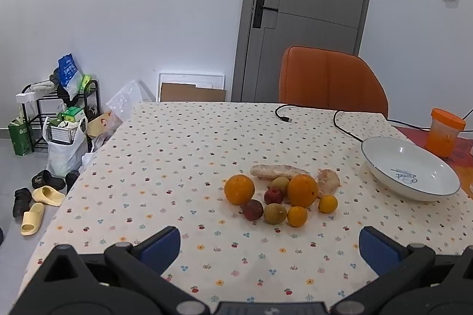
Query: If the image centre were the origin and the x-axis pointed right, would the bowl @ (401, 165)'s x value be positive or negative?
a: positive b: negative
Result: a: positive
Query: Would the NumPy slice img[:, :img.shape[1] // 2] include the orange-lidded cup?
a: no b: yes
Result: a: no
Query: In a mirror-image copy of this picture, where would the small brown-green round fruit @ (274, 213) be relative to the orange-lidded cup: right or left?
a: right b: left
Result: a: right
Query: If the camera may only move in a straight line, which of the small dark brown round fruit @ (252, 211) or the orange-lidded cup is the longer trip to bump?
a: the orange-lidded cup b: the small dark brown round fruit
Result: a: the orange-lidded cup
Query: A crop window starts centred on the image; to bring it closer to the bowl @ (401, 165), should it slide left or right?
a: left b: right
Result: b: right
